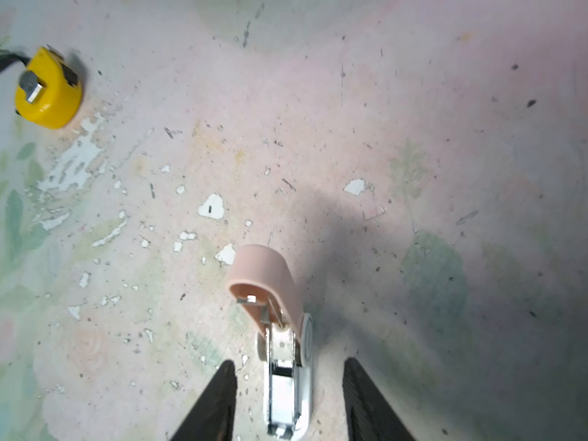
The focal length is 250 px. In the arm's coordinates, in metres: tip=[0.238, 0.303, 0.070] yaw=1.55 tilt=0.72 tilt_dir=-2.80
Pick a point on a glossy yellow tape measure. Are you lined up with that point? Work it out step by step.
Glossy yellow tape measure: at (48, 94)
Going straight down, the gripper lands at: (304, 348)
Gap right in the image ≈ -0.223 m
Gap up in the image ≈ 0.185 m
Image right, in the arm's axes = (cos(yaw), sin(yaw)) = (cos(1.55), sin(1.55)) = (0.021, 1.000)
Image up, in the arm's axes = (-sin(yaw), cos(yaw)) = (-1.000, 0.021)
Move = gap right × image right + gap up × image up = -0.223 × (0.021, 1.000) + 0.185 × (-1.000, 0.021) = (-0.190, -0.219) m
New position = tip + move = (0.238, 0.303) + (-0.190, -0.219) = (0.048, 0.084) m
Length of the move = √((-0.190)² + (-0.219)²) = 0.290 m
Lined up (within 0.02 m)? 0.290 ≥ 0.02, so no
